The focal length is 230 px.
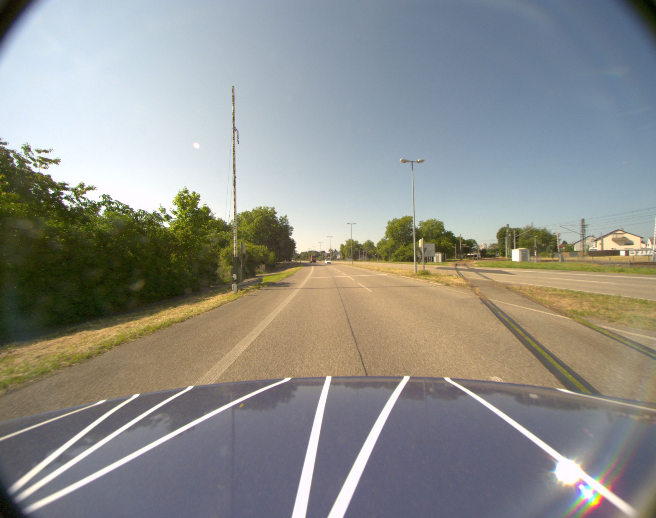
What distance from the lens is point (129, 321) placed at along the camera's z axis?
8.05 metres

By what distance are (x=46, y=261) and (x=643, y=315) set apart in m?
18.7

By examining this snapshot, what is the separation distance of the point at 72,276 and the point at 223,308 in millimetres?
5900

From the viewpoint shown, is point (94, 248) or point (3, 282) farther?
point (94, 248)

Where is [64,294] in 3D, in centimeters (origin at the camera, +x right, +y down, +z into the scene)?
(-910, 114, 791)

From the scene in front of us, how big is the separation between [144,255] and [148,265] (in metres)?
0.88

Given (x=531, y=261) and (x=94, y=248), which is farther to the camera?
(x=531, y=261)

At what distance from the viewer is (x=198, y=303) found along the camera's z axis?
10783 mm

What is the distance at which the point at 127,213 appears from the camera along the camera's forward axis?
13260 millimetres

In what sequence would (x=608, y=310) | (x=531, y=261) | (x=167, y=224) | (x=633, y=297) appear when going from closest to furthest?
(x=608, y=310)
(x=633, y=297)
(x=167, y=224)
(x=531, y=261)

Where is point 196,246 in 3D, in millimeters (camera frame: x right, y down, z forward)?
(-10194, -1129, 17668)

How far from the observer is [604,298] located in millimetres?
8397

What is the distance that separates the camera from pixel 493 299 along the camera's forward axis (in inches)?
346

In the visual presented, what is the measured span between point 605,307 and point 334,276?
18313 mm

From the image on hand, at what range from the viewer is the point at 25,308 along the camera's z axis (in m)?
7.17

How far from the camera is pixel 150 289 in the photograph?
1259cm

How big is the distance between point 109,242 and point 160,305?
3673mm

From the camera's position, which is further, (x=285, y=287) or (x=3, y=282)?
(x=285, y=287)

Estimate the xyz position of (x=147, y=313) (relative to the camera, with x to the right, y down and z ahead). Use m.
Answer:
(-7.50, 2.13, 9.50)

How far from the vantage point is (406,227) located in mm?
78856

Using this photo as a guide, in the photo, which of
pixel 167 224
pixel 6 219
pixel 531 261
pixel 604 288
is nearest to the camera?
pixel 6 219

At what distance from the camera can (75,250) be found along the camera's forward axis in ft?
29.4

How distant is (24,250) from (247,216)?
182 feet
